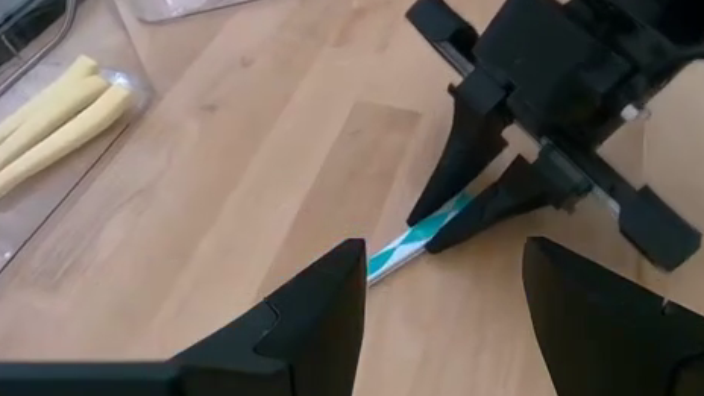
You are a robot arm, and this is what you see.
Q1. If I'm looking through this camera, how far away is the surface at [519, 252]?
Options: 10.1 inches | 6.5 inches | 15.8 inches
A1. 10.1 inches

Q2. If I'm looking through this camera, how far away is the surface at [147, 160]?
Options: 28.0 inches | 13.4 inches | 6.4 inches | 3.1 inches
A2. 13.4 inches

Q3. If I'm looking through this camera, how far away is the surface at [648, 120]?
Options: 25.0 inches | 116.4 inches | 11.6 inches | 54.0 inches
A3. 11.6 inches

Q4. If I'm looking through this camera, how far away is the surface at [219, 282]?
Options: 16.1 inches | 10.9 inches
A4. 10.9 inches

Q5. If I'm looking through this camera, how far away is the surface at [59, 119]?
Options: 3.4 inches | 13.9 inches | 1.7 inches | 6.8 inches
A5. 13.9 inches

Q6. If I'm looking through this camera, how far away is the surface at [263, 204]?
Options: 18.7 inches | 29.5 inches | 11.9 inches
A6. 11.9 inches

